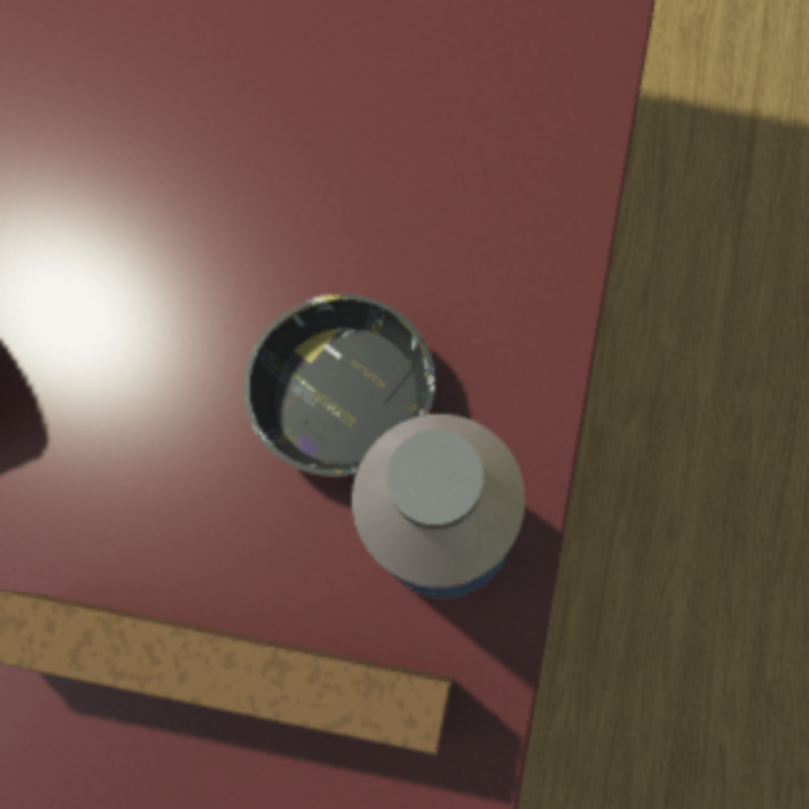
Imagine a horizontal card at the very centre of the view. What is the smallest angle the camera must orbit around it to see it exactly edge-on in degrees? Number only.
73
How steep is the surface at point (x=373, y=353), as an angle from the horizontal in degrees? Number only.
0
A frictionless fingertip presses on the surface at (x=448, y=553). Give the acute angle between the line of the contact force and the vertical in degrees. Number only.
55
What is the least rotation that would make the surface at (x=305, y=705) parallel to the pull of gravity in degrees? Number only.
90
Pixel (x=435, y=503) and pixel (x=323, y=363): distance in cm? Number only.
16
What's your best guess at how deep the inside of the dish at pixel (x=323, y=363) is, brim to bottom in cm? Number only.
2
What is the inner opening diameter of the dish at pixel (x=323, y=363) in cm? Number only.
8
